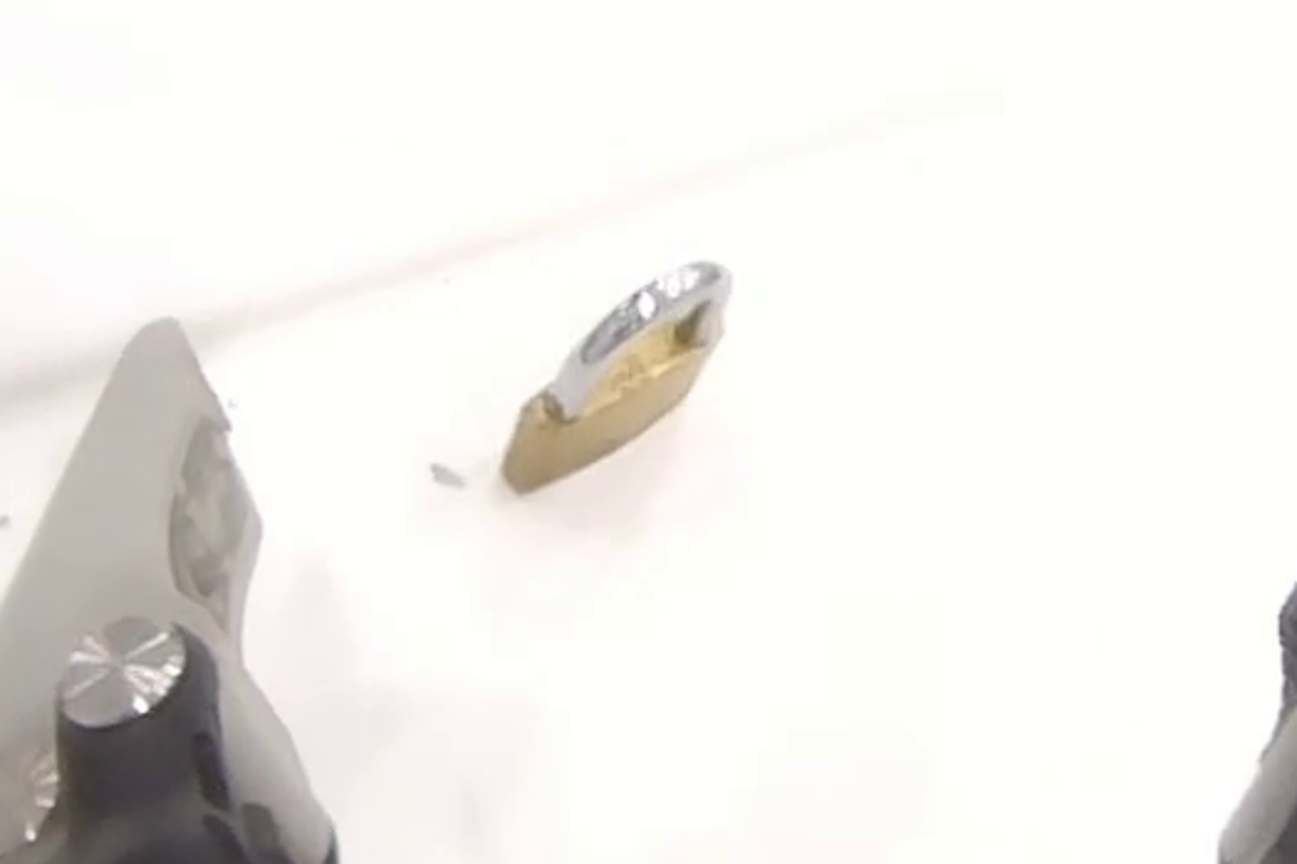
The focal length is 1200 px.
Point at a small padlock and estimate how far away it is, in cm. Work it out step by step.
Location: (654, 345)
Edge pixels: (514, 485), (727, 272)
Size in pixels = √((727 − 514)² + (485 − 272)²) = 301 px
Physical size ≈ 6.0 cm
Depth = focal length × physical size / size in pixels = 1200 × 6.0 / 301 = 23.9 cm
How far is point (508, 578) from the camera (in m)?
0.232
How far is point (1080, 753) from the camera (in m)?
0.257
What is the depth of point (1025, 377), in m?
0.301
